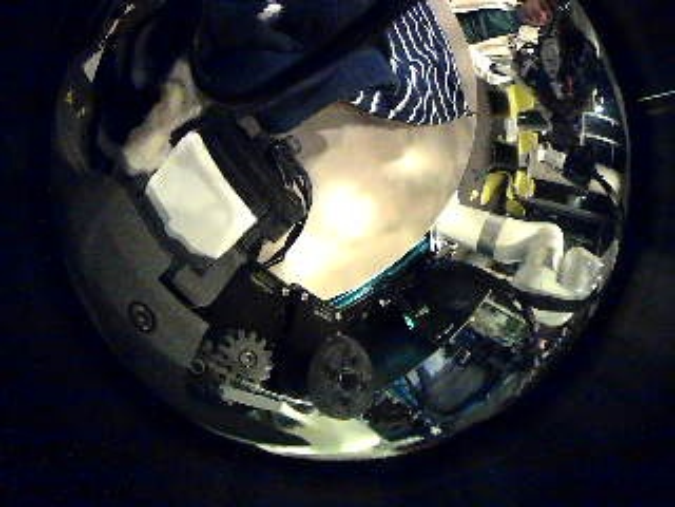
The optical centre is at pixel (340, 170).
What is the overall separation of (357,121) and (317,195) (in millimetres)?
93

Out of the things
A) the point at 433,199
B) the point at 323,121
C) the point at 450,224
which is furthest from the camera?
the point at 450,224

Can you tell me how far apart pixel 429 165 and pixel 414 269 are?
30.0cm

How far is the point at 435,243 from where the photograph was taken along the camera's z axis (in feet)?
1.192

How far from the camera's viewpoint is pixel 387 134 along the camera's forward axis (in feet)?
0.635

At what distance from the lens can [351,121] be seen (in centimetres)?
17.3

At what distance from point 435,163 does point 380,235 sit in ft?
0.482

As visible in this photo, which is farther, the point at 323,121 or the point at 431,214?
the point at 431,214

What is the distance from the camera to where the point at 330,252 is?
0.182 m

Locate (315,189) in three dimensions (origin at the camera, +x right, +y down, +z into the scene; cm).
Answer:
(-2.6, 1.9, 16.6)

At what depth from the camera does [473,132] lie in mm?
296

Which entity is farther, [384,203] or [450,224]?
[450,224]

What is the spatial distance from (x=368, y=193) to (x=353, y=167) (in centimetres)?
3.8

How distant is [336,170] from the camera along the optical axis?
0.172 m

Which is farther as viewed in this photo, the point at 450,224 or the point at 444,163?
the point at 450,224

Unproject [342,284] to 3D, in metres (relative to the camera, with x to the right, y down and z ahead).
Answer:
(0.004, 0.159, 0.196)

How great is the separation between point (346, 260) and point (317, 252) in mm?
46

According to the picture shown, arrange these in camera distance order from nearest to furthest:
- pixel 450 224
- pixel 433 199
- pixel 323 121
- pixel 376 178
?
pixel 323 121, pixel 376 178, pixel 433 199, pixel 450 224

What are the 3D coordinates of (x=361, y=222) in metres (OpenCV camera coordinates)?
(0.027, 0.065, 0.194)

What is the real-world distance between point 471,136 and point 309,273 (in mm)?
411

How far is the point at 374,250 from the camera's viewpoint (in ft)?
0.685

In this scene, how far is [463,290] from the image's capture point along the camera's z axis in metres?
0.249

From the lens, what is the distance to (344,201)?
181 millimetres
